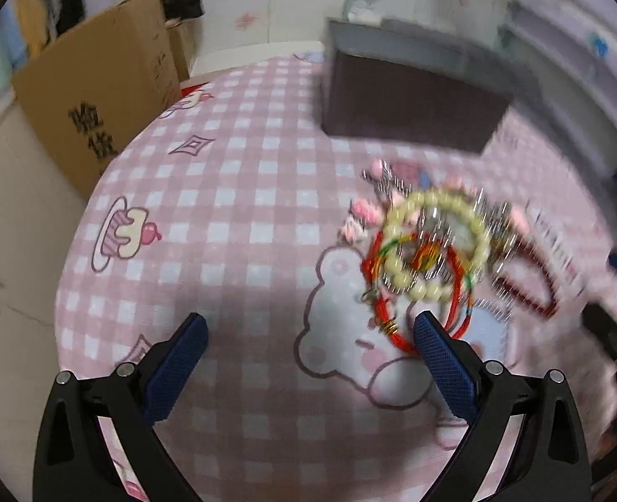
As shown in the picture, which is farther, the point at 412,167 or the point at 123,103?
the point at 123,103

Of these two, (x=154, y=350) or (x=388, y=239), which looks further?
(x=388, y=239)

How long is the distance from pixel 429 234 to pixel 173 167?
0.166 meters

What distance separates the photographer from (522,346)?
0.109 metres

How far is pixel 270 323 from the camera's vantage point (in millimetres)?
114

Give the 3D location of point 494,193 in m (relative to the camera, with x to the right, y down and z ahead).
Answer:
(0.144, -0.043, 0.160)

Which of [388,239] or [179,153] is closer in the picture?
[388,239]

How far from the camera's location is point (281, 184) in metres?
0.150

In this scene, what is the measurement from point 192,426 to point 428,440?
4.32 inches

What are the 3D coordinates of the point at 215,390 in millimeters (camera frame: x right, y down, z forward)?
(-41, 63, 98)

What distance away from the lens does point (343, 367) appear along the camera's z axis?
107 mm

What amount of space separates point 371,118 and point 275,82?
4.44 inches

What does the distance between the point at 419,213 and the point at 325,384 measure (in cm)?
10.5

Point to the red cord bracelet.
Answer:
[387,315]

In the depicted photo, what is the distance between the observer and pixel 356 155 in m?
0.164

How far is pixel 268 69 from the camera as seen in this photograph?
0.220m

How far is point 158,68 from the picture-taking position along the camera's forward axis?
19.89 inches

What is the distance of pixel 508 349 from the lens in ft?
0.357
